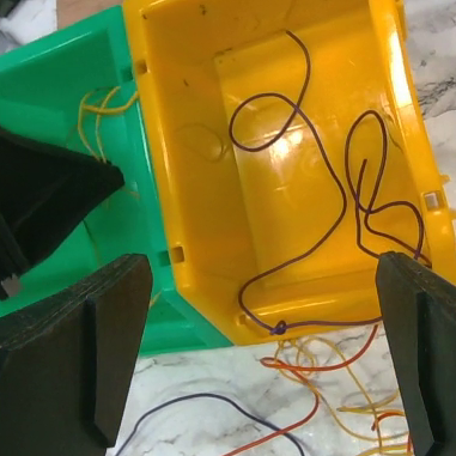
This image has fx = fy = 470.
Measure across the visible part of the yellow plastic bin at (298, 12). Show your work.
Real span: about 11.9 cm
Opposite edges: (154, 167), (415, 101)
Span in pixels = sqrt((415 - 154)^2 + (167 - 101)^2) = 269 px
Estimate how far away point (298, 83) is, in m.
0.275
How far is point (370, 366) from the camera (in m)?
0.258
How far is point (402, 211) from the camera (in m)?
0.259
